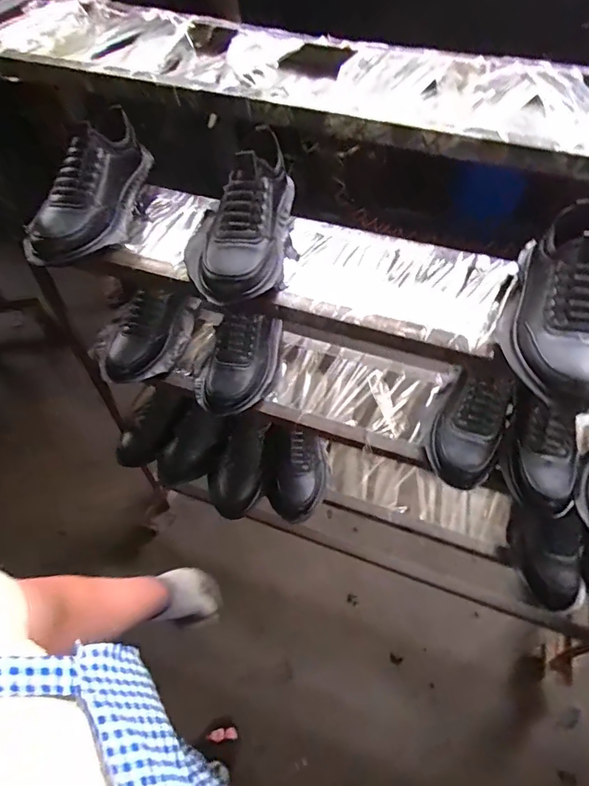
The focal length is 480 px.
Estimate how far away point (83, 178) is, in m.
0.635
